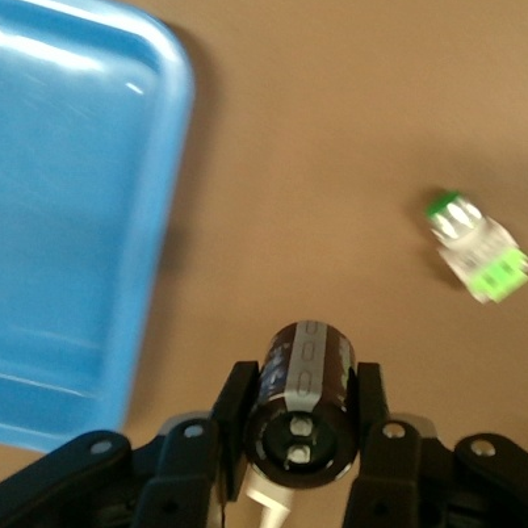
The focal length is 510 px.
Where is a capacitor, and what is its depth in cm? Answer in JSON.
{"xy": [302, 419], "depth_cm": 12.6}
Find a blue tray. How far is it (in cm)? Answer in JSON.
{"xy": [54, 91], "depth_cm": 28.5}
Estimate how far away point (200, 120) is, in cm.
29.1
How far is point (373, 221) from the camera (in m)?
0.31
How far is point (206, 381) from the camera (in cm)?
32.8
